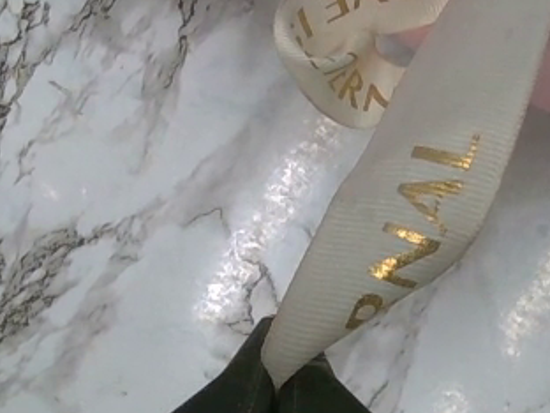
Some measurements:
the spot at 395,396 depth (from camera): 0.270m
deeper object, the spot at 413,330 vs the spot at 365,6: the spot at 413,330
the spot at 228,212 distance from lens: 0.273m
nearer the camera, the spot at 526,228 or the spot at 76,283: the spot at 526,228
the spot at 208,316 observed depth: 0.282m
